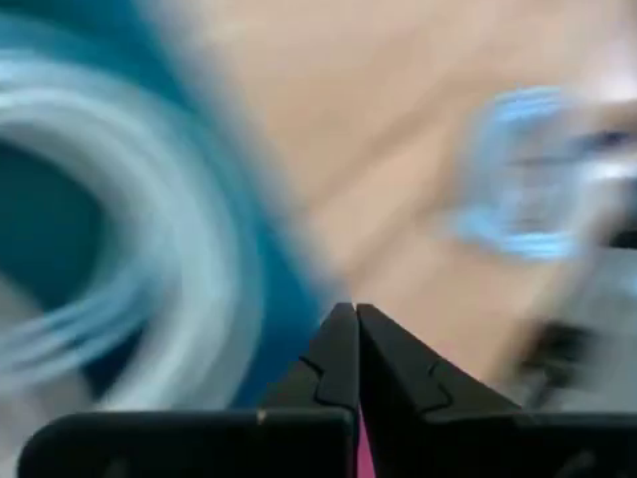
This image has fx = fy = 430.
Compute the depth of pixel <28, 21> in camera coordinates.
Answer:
Around 16.5 cm.
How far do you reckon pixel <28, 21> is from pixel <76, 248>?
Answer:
Around 9.1 cm.
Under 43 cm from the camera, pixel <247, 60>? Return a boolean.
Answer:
True
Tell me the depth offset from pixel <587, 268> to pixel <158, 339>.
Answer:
Around -22.1 cm.
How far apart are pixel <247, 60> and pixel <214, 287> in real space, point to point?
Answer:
Around 11.6 cm.
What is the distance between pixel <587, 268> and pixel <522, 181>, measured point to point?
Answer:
Around 14.4 cm.
